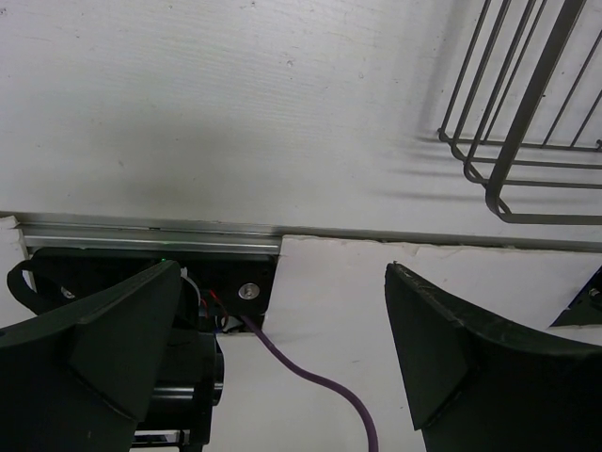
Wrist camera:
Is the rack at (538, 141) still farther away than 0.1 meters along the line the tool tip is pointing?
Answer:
Yes
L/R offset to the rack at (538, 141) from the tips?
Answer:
228 millimeters right
